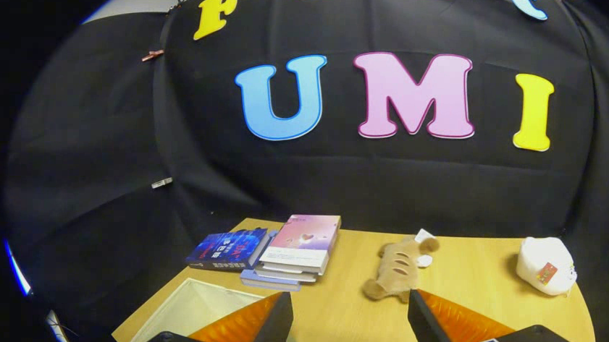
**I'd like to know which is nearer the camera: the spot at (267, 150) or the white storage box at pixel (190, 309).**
The white storage box at pixel (190, 309) is nearer the lens.

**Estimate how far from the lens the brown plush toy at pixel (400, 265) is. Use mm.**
Looks like 452 millimeters.

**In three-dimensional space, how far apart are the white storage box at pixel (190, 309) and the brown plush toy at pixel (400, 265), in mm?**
~462 millimeters

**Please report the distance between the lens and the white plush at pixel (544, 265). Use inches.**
The white plush at pixel (544, 265) sits about 10 inches away.

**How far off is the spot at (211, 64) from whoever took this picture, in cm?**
Roughly 85 centimeters from the viewpoint.

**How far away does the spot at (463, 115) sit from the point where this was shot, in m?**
Around 0.57 meters.

